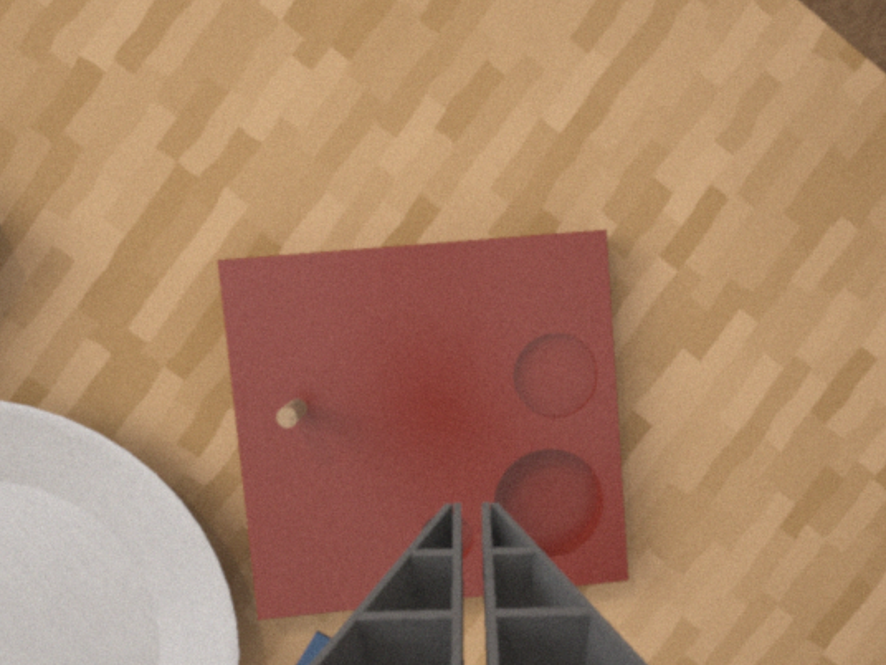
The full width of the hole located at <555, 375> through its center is 39 mm.
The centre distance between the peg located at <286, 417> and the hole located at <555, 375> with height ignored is 119 mm.
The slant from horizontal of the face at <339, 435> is 0 degrees.
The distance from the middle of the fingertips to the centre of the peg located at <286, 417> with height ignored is 67 mm.
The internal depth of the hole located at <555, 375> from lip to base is 3 mm.
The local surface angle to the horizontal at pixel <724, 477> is 0 degrees.
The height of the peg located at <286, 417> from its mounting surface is 25 mm.
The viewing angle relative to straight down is 3 degrees.
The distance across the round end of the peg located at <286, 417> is 9 mm.
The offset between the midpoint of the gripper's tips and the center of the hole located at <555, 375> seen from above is 52 mm.
